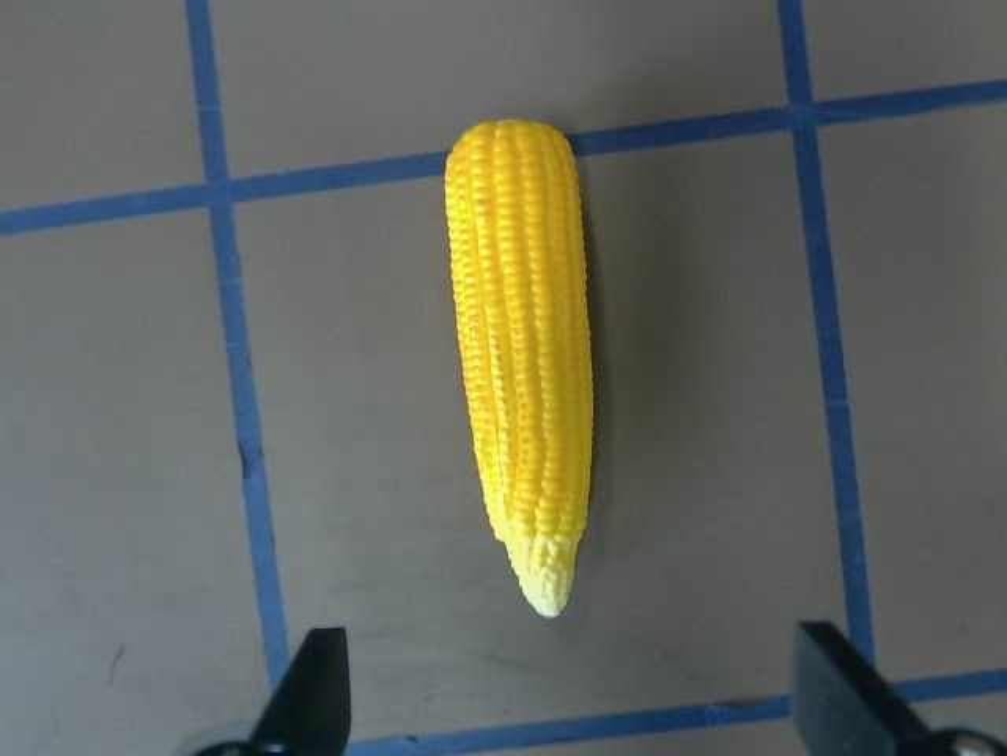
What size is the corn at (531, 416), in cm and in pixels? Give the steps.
Real span ≈ 18.3 cm
Edge pixels: (505, 121), (550, 617)
Span in pixels = √((550 − 505)² + (617 − 121)²) = 498 px
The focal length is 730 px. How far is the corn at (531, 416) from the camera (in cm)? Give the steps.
Distance from the camera = focal length × real span / span in pixels = 730 × 18.3 / 498 = 26.8 cm
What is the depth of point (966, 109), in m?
0.291
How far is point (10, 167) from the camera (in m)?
0.298
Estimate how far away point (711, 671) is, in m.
0.300
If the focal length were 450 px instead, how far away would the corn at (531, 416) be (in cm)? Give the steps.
Distance from the camera = focal length × real span / span in pixels = 450 × 18.3 / 498 = 16.5 cm
